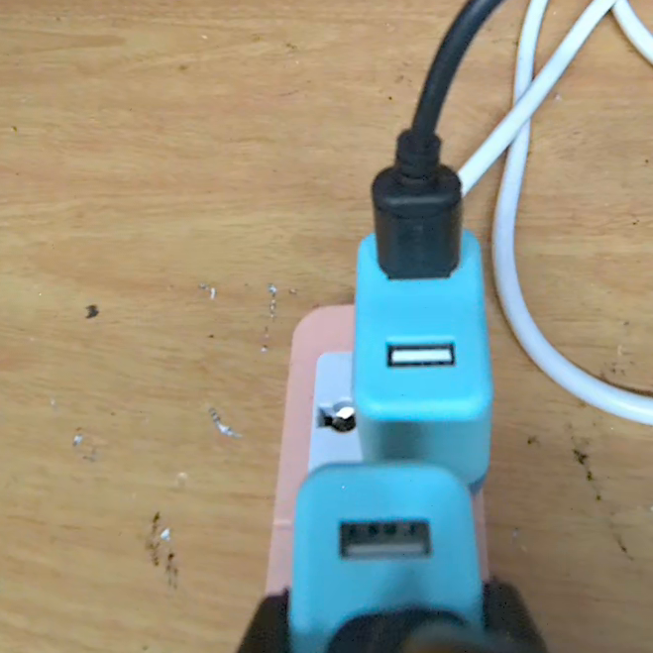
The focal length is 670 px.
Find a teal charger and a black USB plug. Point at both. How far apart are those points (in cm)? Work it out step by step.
Teal charger: pixel (380, 515), depth ≈ 8.2 cm
Black USB plug: pixel (419, 222), depth ≈ 11.2 cm
Gap in the image plane ≈ 3.6 cm
Depth gap = 11.2 - 8.2 = 3.0 cm
Straight-line distance = sqrt(gap in the image plane^2 + depth gap^2) = sqrt(3.6^2 + 3.0^2) = 4.7 cm
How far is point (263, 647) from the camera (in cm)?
7.5
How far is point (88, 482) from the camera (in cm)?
19.5
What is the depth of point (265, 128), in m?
0.273
